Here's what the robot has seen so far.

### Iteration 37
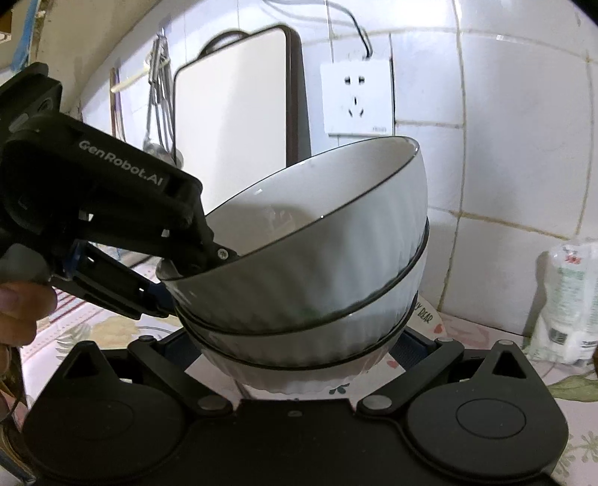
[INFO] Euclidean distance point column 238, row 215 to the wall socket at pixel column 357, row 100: 21.6 centimetres
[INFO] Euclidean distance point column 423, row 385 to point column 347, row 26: 35.0 centimetres

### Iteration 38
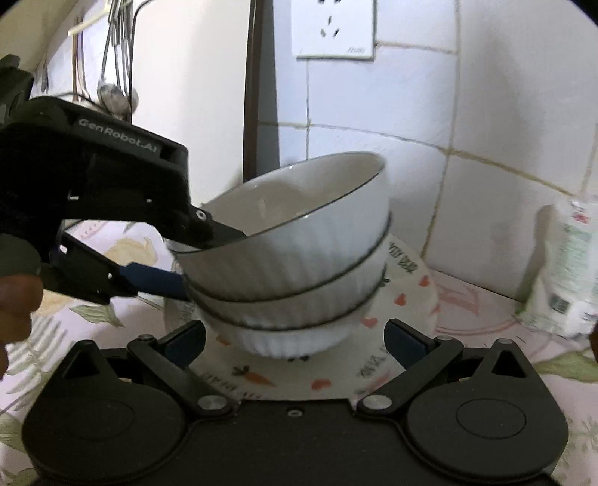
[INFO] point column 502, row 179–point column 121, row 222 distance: 50.2 centimetres
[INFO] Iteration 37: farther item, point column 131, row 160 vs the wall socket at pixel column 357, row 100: the wall socket at pixel column 357, row 100
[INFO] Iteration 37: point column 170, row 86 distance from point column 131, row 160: 52.2 centimetres
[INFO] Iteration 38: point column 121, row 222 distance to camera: 38.0 centimetres
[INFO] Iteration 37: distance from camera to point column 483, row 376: 5.9 centimetres
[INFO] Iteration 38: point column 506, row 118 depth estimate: 16.9 centimetres
